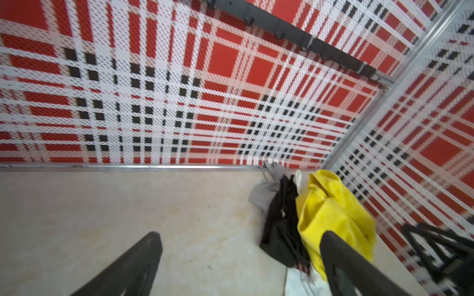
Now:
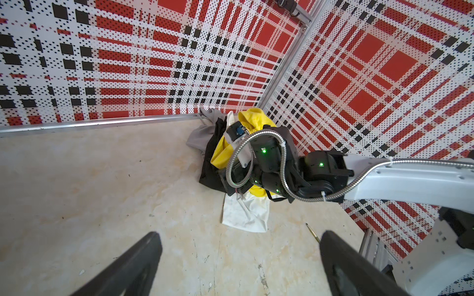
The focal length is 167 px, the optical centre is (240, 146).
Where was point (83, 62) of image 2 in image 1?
[186, 122]
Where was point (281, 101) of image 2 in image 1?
[355, 162]
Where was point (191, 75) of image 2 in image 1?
[262, 132]
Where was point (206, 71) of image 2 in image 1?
[275, 129]
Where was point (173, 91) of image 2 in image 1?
[244, 145]
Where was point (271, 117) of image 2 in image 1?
[341, 177]
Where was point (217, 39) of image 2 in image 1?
[290, 104]
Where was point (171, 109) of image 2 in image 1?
[240, 160]
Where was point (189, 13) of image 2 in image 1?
[269, 85]
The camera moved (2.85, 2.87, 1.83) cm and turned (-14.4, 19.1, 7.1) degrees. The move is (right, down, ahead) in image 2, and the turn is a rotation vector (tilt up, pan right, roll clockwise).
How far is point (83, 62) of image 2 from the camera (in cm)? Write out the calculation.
In image 1: (186, 122)
Lens distortion: small, but non-square pixels can throw off triangulation
Depth by eye ~ 38.8 cm
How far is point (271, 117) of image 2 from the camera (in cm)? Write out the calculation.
In image 1: (341, 177)
Lens distortion: small
Without the rotation = (341, 177) rotated by (14.4, -19.1, -7.1) degrees = (275, 125)
Parallax in y = 125 - 117 = 8 px, too small to triangulate
Depth by eye ~ 93.9 cm
